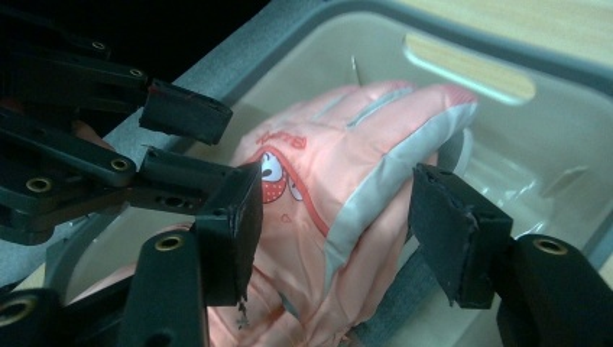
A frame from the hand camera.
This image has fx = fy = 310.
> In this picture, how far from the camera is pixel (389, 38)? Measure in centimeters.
Around 21.0 centimeters
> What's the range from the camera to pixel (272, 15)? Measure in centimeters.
Around 131.4 centimeters
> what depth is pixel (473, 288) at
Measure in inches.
Around 2.9 inches
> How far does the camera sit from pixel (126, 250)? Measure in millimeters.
Around 203 millimeters
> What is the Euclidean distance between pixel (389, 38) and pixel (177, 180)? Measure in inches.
Around 6.5 inches
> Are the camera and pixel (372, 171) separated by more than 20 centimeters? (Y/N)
N
